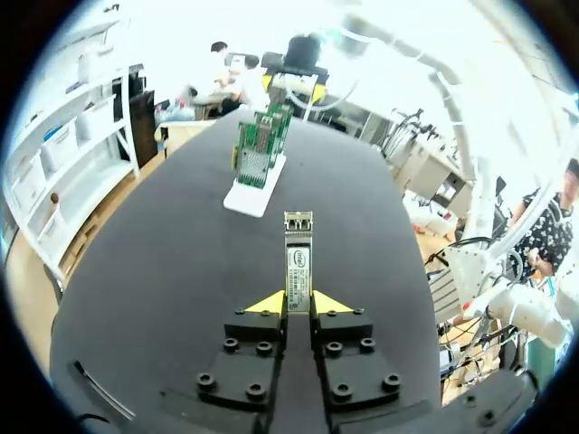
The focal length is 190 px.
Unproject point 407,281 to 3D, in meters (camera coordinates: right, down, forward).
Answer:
(0.224, 0.124, 0.329)

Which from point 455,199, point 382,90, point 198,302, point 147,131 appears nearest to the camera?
point 198,302

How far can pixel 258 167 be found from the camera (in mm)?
311

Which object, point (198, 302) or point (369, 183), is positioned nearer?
point (198, 302)

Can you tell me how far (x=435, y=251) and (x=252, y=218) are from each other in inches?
83.13

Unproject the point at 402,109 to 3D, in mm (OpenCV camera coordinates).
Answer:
(1413, -1516, 1981)

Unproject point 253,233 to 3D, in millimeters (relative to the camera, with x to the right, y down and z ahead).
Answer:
(-75, 21, 316)

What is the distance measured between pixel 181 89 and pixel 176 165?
2.625 meters

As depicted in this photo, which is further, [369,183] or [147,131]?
[147,131]

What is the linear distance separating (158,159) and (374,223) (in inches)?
80.97

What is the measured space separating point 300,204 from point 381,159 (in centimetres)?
54.2

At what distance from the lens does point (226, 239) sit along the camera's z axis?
0.292m

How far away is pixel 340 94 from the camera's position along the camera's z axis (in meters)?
2.270

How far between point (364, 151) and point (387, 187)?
0.815 feet

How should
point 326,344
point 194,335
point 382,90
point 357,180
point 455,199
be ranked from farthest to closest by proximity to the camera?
point 382,90 > point 455,199 > point 357,180 > point 194,335 > point 326,344

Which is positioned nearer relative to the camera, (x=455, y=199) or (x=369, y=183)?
(x=369, y=183)

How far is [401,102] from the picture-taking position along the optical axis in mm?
2282

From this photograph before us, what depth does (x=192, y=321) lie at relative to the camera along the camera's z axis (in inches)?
7.47

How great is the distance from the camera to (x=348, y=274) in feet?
1.014

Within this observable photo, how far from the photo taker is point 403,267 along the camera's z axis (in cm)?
35.4

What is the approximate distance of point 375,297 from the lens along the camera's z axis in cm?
29.0

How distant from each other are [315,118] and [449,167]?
182.5 centimetres

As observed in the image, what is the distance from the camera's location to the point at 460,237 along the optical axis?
1.357 metres
